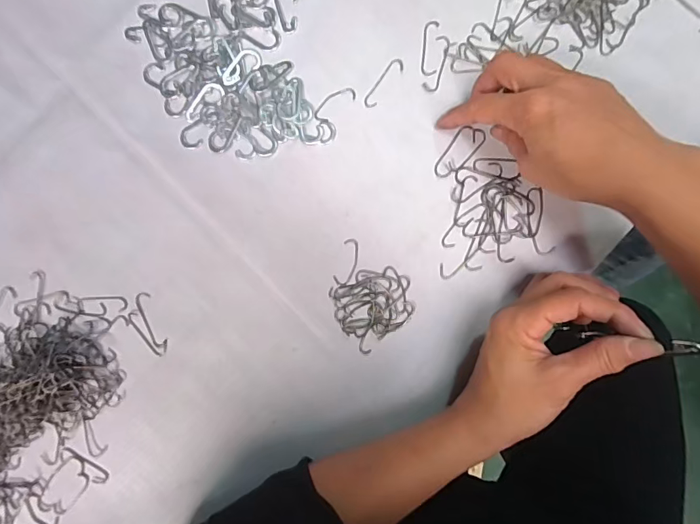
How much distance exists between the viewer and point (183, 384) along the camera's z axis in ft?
1.088

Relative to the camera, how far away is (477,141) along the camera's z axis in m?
0.329

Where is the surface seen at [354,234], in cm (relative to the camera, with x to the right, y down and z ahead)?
(0.3, -2.1, 33.0)

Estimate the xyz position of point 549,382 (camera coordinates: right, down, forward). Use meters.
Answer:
(0.115, 0.069, 0.249)

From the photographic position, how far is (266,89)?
335 millimetres

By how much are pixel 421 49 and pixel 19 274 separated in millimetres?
359

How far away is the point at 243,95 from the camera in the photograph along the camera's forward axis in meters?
0.335

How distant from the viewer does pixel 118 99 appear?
0.341 m

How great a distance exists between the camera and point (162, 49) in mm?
341

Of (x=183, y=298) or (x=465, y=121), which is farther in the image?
(x=183, y=298)

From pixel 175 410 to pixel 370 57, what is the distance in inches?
12.24

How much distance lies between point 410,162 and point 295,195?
92 millimetres

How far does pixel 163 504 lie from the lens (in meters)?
0.321

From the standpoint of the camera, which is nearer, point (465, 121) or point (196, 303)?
point (465, 121)

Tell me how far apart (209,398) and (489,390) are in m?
0.206

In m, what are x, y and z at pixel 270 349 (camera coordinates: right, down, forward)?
(-0.061, 0.067, 0.330)

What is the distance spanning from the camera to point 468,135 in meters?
0.329

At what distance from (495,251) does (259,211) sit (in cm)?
18.2

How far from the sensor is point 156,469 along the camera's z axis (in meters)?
0.325

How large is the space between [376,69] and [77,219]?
0.262 metres
